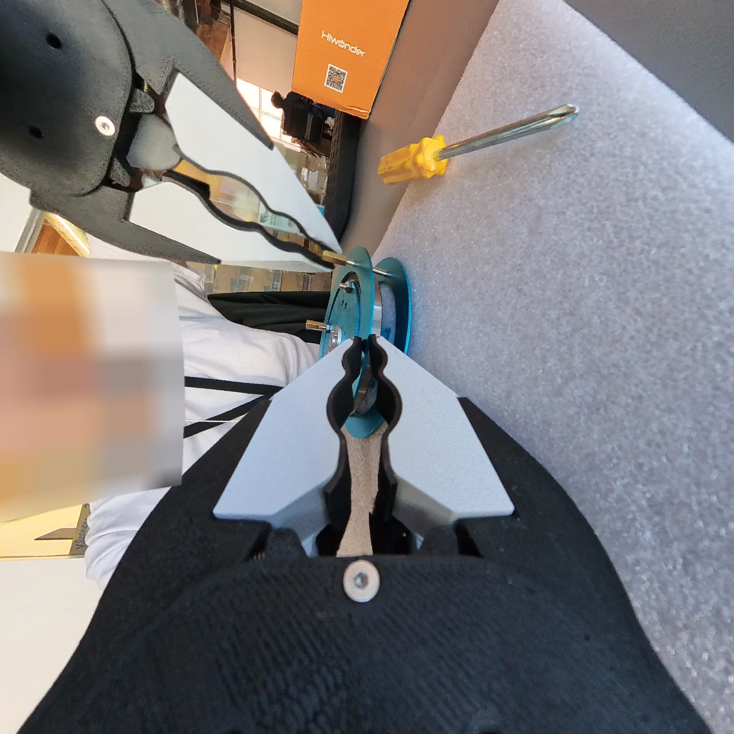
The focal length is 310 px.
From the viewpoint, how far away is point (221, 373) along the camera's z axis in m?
0.467

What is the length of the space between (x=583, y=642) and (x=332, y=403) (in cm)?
7.1

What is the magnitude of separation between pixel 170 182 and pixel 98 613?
6.16 inches

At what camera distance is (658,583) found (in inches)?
2.09

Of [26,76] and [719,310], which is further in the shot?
[26,76]

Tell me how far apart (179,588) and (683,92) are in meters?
0.132

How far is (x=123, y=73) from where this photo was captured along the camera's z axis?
0.371 ft

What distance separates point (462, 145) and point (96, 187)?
15.1cm

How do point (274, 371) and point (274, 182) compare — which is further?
point (274, 371)

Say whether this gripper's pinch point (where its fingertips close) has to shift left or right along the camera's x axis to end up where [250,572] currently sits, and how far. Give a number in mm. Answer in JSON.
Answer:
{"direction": "left", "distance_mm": 18}

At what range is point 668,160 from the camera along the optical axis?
6.1 cm

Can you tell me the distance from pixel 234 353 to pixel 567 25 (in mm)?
479

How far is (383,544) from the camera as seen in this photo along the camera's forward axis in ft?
0.501

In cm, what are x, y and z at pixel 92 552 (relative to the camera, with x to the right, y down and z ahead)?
(-34.3, 23.2, 38.4)

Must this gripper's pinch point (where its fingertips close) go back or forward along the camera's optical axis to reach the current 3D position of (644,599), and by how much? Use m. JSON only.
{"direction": "back", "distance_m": 0.099}

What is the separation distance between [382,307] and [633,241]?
10.8 cm

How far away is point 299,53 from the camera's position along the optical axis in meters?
0.293

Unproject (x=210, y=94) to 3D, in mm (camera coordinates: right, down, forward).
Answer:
(-64, -111, 125)

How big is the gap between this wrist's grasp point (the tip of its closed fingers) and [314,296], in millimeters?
739

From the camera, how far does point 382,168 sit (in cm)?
18.9

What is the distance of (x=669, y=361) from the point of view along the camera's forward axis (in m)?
0.056

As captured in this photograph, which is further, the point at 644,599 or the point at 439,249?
the point at 439,249

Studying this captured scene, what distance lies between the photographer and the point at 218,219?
0.495ft

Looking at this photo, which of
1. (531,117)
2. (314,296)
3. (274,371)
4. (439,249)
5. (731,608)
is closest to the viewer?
(731,608)

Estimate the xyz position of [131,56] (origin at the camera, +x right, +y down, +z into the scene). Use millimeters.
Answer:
(-87, -114, 113)

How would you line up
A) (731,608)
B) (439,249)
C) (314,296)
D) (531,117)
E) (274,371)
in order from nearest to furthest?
(731,608) → (531,117) → (439,249) → (274,371) → (314,296)

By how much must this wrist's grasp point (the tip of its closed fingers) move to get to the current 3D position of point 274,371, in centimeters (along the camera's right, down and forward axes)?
(-14.5, 2.0, 33.3)
